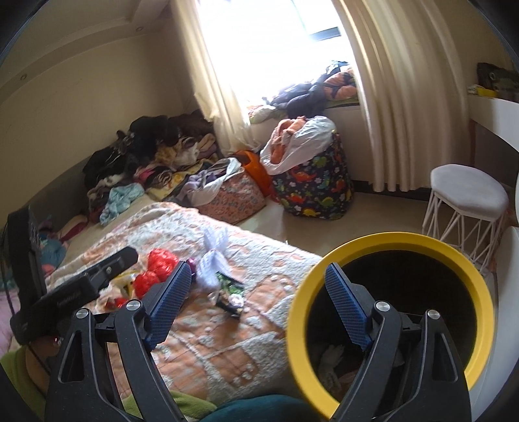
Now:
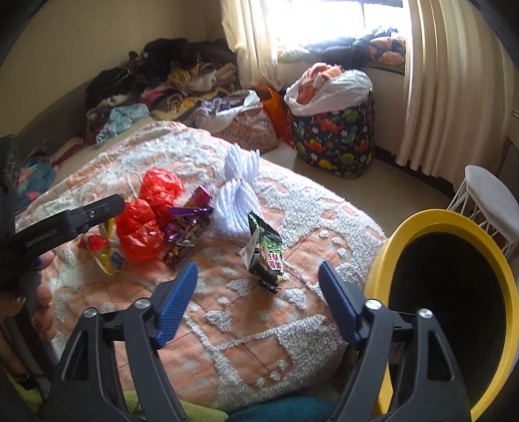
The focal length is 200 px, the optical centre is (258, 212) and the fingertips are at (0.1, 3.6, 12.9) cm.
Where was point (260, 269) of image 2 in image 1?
[223, 305]
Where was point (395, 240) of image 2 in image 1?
[313, 274]
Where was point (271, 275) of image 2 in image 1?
[231, 308]
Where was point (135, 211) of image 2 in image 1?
[147, 279]
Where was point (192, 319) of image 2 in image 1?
[189, 342]
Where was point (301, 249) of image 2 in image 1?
[258, 290]
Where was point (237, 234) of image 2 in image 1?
[215, 287]
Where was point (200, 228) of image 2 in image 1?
[191, 286]
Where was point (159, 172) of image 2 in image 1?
[159, 252]
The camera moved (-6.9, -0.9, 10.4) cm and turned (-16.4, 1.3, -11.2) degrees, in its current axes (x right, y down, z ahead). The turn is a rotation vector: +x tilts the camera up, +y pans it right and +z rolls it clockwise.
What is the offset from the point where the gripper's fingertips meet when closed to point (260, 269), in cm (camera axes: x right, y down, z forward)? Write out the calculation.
Same point in image 1: (223, 305)
Lens distortion: too large to triangulate
Estimated depth: about 15.4 cm
Right of the camera = (x - centre x) * depth / focal length = (260 - 258) * 15.4 / 200 = 0.2 cm
Down from the camera = (y - centre y) * depth / focal length = (269 - 212) * 15.4 / 200 = 4.4 cm
From the fingertips = (right, down, depth) - fingertips = (0.2, 4.4, 15.4) - (0.1, 3.6, 12.9) = (0.1, 0.8, 2.5) cm
Would the fingertips close on that exact spot? no
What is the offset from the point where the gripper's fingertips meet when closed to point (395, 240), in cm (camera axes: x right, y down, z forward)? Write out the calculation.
Same point in image 1: (313, 274)
Lens distortion: too large to triangulate
Estimated depth: about 14.8 cm
Right of the camera: about 12.4 cm
Down from the camera: about 2.5 cm
From the fingertips = (right, down, depth) - fingertips = (12.4, 2.5, 14.8) - (0.1, 3.6, 12.9) = (12.3, -1.1, 1.9) cm
Would the fingertips close on that exact spot? no
